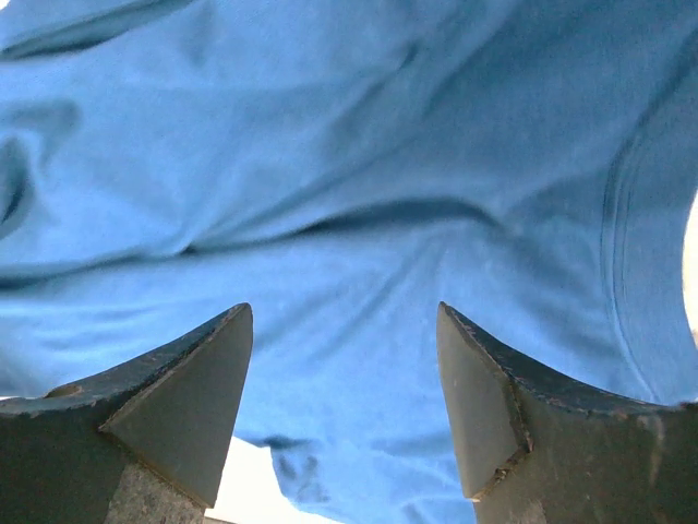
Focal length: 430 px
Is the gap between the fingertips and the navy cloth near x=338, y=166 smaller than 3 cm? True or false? False
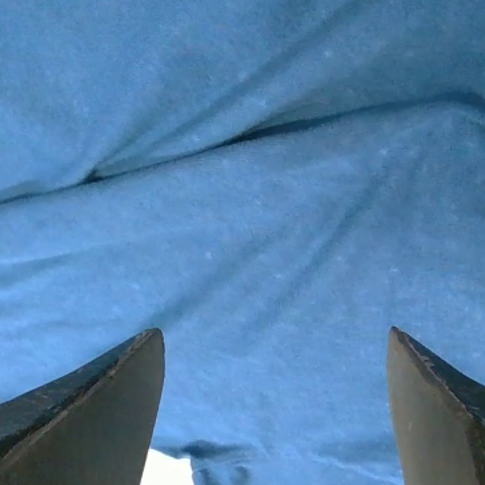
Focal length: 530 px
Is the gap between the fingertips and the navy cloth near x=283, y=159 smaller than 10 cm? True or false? True
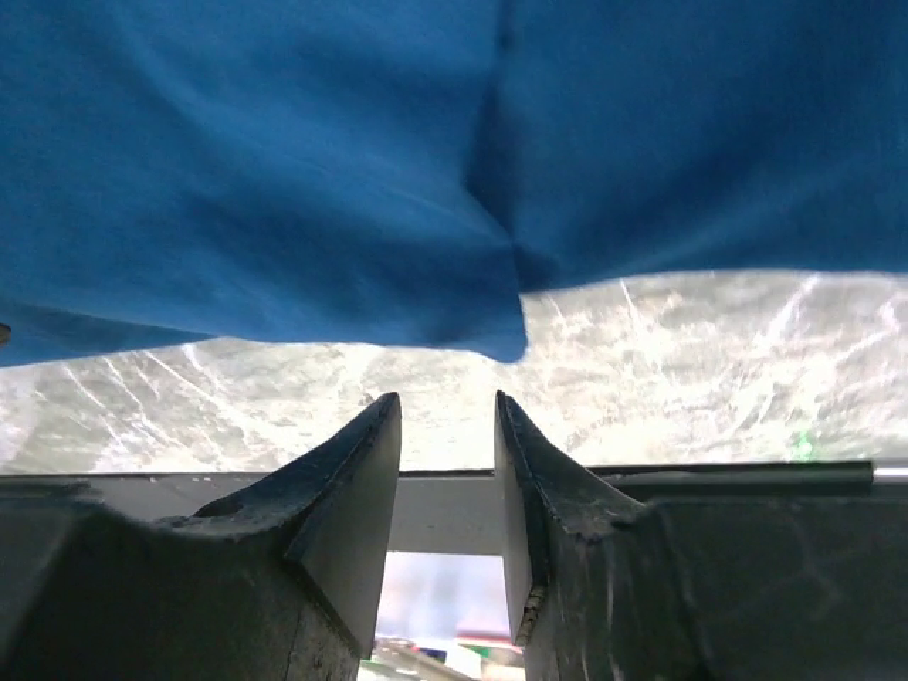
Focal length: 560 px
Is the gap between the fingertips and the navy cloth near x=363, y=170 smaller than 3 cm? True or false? False
